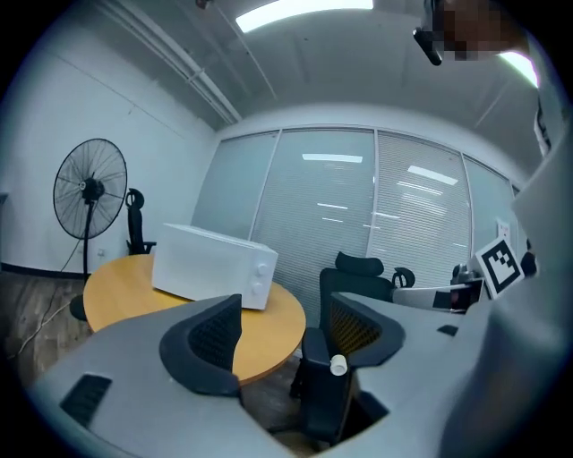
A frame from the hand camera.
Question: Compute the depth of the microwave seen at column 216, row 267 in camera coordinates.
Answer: Depth: 42.9 centimetres.

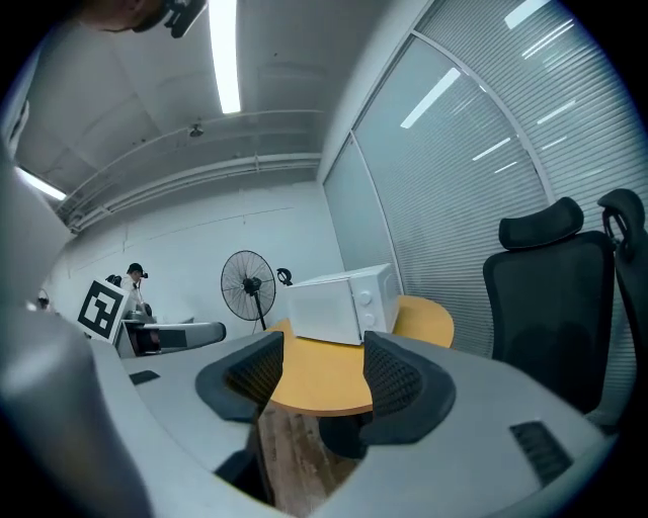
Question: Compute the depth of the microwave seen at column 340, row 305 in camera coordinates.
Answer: Depth: 52.0 centimetres.

